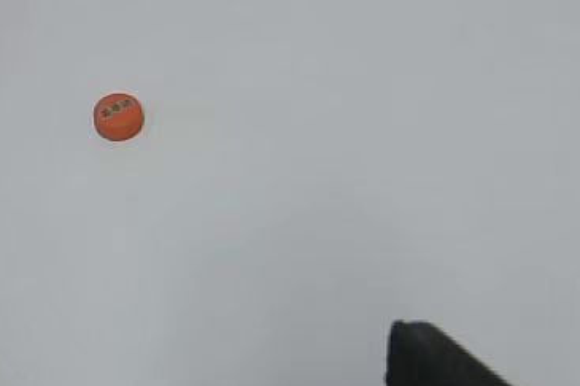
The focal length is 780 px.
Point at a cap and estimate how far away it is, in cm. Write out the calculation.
Position in the image: (118, 116)
Edges: (92, 117), (143, 117)
Apparent size = 143 − 92 = 51 px
Physical size ≈ 3.0 cm
Depth = focal length × physical size ÷ apparent size = 780 × 3.0 ÷ 51 = 45.9 cm
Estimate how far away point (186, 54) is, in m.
0.498
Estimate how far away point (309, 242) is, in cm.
41.1
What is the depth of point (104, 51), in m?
0.502
